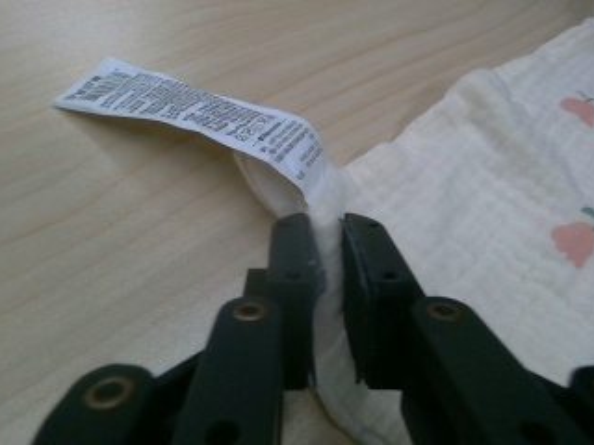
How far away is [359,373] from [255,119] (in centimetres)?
6.8

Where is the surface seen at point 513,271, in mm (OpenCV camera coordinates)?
(59, 13, 111)

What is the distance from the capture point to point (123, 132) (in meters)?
0.12

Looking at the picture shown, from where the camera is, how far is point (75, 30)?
0.14 metres

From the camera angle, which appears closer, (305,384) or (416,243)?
(305,384)

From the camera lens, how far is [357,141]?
145 mm

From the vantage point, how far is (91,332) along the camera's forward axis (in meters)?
0.09

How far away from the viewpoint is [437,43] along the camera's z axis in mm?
189

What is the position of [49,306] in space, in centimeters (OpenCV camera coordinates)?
(-5.9, 2.0, 9.4)

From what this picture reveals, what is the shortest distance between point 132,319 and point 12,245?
3.7 cm

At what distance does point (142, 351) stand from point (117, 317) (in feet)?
0.03

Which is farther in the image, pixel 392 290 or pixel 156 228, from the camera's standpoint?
pixel 156 228

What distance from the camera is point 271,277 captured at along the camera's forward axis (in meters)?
0.07

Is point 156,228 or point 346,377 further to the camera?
point 156,228

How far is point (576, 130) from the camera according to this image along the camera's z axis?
172 millimetres

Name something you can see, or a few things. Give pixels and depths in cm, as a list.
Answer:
- cloth [496, 186]: 13.6 cm
- label [188, 112]: 11.6 cm

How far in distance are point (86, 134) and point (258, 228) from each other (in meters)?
0.06

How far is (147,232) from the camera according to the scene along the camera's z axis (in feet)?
0.36
